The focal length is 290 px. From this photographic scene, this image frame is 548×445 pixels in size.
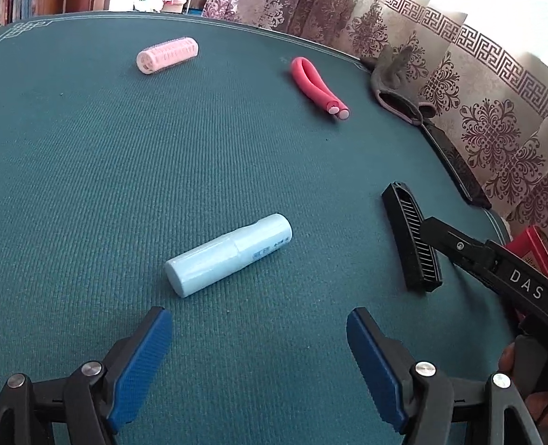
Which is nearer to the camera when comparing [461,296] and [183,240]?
[183,240]

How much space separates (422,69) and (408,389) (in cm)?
61.3

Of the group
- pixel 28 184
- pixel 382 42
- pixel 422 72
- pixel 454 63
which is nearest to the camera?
pixel 28 184

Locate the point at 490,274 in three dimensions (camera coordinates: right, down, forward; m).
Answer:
(0.113, 0.025, 0.116)

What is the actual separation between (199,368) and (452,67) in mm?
568

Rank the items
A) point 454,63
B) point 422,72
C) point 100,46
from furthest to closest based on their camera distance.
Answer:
1. point 422,72
2. point 454,63
3. point 100,46

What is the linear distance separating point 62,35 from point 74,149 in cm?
27.4

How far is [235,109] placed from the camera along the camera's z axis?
0.242m

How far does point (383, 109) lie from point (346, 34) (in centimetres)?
28.2

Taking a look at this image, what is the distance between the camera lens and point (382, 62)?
427 millimetres

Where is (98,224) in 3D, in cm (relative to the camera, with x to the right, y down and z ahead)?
(-9.5, 0.0, 13.4)

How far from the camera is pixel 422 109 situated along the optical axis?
16.19 inches

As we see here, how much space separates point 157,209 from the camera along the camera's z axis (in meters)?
0.154

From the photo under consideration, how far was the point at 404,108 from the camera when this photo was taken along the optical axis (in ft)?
1.274

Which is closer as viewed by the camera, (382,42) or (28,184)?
(28,184)

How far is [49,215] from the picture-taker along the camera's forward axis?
12.5 cm

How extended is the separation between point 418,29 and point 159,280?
25.96 inches

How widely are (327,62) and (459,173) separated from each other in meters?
0.278

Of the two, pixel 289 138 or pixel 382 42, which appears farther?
pixel 382 42

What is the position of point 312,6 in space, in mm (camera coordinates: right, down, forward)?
(89, -460, 479)

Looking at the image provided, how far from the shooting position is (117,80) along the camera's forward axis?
0.215m

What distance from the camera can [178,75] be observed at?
0.249 meters

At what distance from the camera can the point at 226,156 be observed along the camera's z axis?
199 mm
